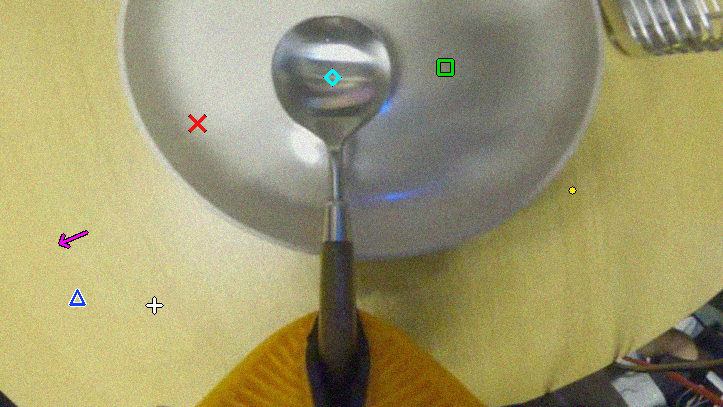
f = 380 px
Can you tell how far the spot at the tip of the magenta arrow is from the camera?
~18.2 cm
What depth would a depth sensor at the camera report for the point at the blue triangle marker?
~19.3 cm
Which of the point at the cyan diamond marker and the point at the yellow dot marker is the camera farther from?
the point at the yellow dot marker
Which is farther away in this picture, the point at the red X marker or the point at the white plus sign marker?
the point at the white plus sign marker
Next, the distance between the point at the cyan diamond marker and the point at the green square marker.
~5.2 cm
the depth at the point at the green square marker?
~15.2 cm
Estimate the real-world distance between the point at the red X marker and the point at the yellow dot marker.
~18.6 cm
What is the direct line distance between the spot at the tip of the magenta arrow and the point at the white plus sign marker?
~7.9 cm
